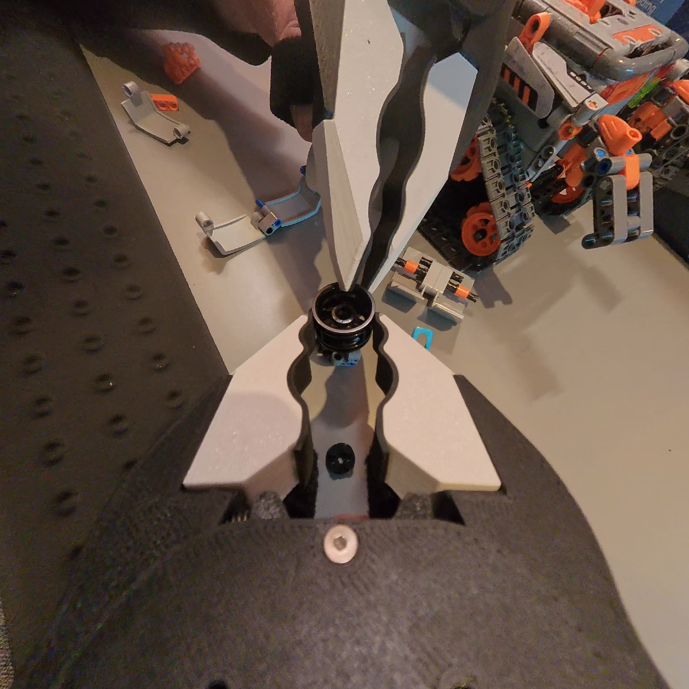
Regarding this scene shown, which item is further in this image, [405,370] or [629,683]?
[405,370]

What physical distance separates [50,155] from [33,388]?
0.149 meters

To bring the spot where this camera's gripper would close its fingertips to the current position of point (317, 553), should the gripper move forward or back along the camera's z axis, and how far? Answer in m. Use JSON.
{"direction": "back", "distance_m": 0.104}

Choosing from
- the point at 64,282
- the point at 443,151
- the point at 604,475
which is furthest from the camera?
the point at 604,475

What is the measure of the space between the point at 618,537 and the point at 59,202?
37.0 cm

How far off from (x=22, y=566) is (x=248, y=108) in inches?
12.87

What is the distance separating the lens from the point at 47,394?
127 mm

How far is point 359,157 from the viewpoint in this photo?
0.112 metres

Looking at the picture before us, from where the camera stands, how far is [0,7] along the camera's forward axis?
219mm

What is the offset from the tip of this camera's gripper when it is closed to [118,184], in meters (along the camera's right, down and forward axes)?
(-0.141, -0.085, 0.028)

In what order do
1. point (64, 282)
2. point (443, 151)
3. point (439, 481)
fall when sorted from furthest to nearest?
1. point (64, 282)
2. point (443, 151)
3. point (439, 481)

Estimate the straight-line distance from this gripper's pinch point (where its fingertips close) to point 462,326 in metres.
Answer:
0.096

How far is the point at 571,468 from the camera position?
0.175 metres

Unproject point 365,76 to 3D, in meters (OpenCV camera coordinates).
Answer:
(0.007, -0.096, 0.103)

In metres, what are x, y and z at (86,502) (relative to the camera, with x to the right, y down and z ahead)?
(-0.103, 0.063, 0.115)

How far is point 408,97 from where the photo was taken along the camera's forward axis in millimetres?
120

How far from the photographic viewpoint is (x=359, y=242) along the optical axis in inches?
4.86

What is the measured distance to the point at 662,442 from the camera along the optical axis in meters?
0.192

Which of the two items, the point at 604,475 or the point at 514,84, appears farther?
the point at 604,475

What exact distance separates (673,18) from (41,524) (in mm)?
494

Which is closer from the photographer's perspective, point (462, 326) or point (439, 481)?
point (439, 481)

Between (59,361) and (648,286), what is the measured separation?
414 mm

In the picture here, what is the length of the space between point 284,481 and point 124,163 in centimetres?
23.5

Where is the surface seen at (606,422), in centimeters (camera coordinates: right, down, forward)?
(17.4, 5.1, 19.1)

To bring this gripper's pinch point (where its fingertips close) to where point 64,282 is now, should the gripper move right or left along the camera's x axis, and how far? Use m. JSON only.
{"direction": "left", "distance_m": 0.144}

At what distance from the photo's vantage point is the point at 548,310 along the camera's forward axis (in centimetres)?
22.1

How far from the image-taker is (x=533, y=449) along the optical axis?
0.231 feet
